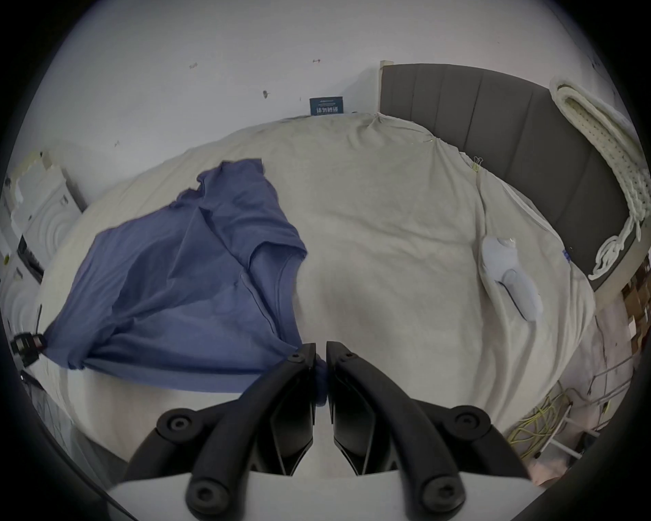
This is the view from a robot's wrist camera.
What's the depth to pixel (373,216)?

It's roughly 0.279 m from the lens.

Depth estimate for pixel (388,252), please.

Around 0.239 m.

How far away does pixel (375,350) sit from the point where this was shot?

Close to 0.169 m.

